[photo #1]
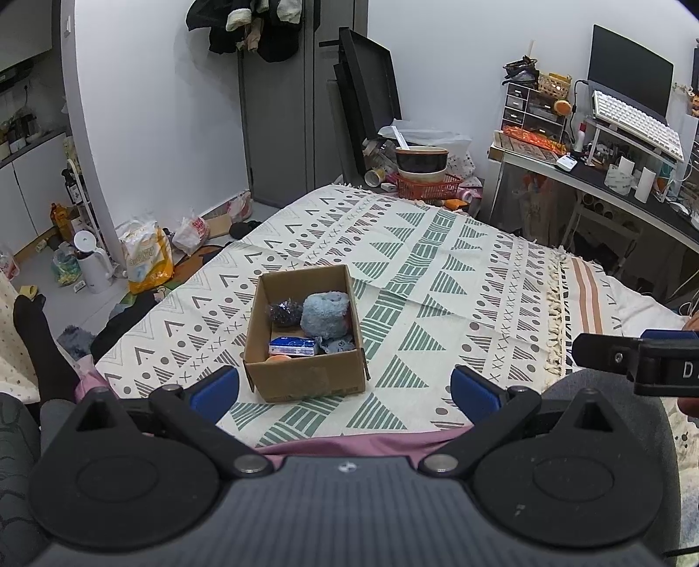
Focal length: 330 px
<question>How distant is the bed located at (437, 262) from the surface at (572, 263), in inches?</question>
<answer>15.2</answer>
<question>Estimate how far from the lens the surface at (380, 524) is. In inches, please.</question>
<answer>1.7</answer>
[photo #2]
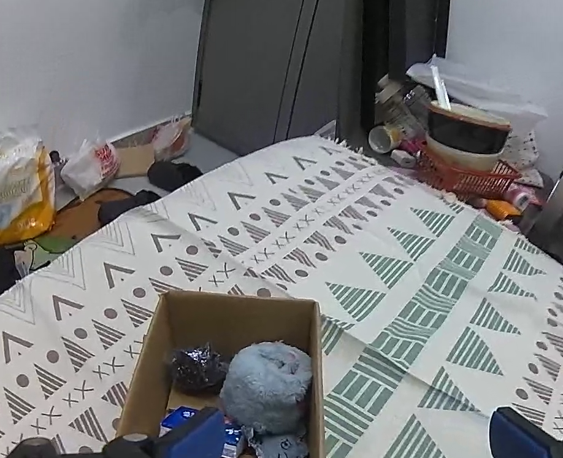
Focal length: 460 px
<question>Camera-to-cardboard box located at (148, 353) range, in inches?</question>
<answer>14.8</answer>
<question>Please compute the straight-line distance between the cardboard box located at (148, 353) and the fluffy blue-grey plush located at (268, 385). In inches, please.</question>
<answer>4.3</answer>
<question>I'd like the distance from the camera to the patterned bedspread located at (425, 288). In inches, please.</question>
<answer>23.2</answer>
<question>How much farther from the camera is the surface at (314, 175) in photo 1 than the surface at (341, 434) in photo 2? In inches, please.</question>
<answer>47.8</answer>
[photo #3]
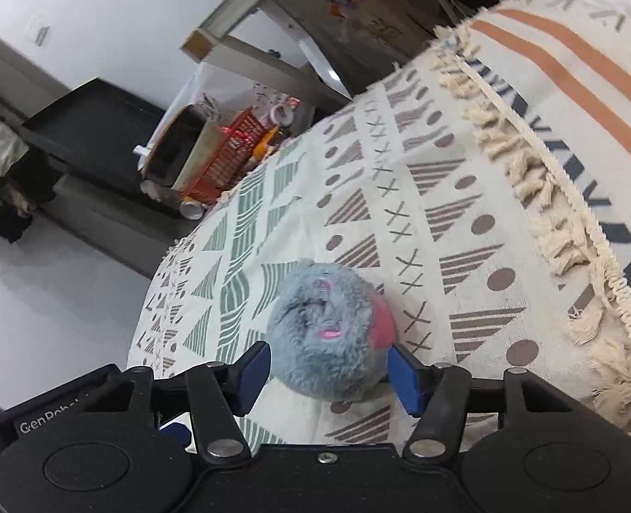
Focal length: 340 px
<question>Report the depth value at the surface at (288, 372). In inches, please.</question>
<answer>7.2</answer>
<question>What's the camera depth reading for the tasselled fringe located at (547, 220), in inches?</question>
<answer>6.5</answer>
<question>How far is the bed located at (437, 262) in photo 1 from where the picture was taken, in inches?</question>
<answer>27.2</answer>
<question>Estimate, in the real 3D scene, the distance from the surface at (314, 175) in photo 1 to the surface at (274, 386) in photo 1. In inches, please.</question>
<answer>55.5</answer>
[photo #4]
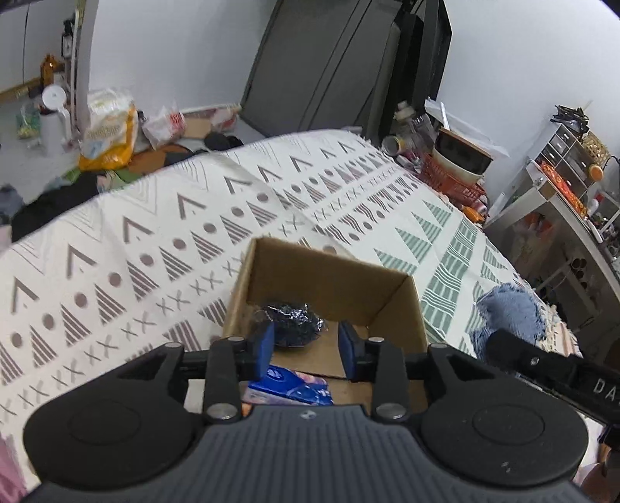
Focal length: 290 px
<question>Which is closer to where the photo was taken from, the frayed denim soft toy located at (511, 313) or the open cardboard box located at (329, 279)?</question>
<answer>frayed denim soft toy</answer>
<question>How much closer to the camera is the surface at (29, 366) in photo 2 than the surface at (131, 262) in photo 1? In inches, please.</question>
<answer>29.0</answer>
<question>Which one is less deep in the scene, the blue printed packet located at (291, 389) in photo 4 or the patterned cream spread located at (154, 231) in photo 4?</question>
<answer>blue printed packet</answer>
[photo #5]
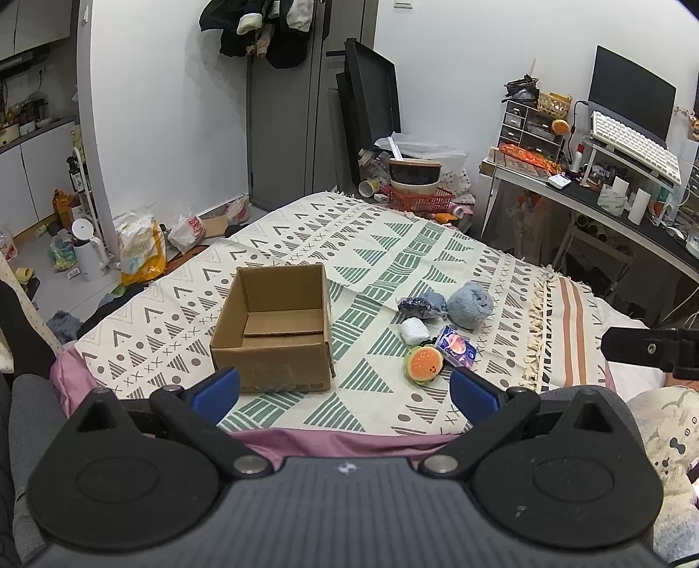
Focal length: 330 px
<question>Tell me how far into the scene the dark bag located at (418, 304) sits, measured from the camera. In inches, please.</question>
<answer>20.9</answer>
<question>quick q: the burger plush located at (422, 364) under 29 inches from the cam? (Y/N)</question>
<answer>Y</answer>
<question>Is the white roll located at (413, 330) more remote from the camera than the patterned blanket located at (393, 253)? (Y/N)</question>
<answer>N</answer>
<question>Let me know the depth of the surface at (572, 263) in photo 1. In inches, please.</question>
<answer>27.2</answer>
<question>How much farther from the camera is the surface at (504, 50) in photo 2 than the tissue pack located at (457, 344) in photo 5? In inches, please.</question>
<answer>20.4</answer>
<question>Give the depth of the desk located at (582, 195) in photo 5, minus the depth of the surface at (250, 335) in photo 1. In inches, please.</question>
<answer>9.8</answer>
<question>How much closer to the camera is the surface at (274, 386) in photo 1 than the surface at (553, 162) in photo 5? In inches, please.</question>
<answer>15.5</answer>
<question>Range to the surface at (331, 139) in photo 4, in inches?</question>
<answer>23.8</answer>
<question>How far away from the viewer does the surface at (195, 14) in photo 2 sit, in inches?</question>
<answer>62.6</answer>
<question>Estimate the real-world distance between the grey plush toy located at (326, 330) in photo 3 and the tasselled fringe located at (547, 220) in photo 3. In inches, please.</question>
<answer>5.6</answer>
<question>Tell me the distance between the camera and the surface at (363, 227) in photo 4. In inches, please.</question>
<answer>17.8</answer>
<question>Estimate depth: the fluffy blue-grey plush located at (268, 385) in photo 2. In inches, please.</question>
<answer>13.7</answer>
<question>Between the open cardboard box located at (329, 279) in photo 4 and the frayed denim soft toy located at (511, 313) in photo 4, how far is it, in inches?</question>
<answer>6.4</answer>
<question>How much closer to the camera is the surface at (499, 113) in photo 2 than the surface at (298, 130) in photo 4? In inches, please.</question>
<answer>19.8</answer>
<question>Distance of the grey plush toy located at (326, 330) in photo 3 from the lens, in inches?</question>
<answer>7.2</answer>
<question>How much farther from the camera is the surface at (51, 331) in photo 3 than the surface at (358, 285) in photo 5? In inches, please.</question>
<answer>19.3</answer>
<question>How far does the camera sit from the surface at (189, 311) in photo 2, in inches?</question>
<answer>17.0</answer>
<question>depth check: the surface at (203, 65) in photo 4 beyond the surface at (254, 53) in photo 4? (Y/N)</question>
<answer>N</answer>
